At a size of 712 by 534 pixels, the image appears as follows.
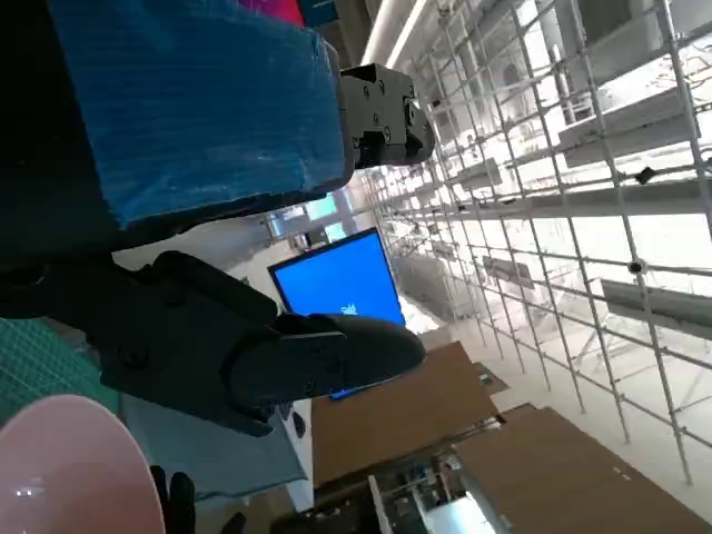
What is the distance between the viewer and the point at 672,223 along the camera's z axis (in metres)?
2.763

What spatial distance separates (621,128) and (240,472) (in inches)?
118.58

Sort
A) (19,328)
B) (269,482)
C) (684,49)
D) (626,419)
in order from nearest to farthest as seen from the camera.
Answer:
(19,328)
(269,482)
(684,49)
(626,419)

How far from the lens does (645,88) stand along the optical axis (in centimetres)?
257.1

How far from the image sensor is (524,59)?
3.604m

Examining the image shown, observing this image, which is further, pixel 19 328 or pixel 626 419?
pixel 626 419

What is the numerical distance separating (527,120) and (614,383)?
2.403 meters

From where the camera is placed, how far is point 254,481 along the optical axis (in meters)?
1.058

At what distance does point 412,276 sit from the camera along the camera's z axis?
6276 millimetres

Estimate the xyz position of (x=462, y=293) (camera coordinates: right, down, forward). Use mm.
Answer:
(1479, 321, 6005)

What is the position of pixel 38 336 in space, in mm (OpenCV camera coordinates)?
(-332, 70, 453)

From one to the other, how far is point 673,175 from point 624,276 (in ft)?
3.371

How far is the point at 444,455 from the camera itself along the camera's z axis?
11.007ft

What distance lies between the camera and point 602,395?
3.874 m

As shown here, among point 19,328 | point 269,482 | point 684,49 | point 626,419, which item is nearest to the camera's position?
point 19,328

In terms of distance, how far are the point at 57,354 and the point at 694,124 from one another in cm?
291.7

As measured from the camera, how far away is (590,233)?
3602 mm

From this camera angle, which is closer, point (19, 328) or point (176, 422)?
point (19, 328)

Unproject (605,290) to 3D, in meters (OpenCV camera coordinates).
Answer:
(2.076, 0.175, 3.581)

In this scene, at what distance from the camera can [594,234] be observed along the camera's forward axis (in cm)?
354.4

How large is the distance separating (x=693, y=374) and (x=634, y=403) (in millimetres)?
589

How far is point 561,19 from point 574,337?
2.842 meters

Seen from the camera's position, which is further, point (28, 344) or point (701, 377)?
point (701, 377)
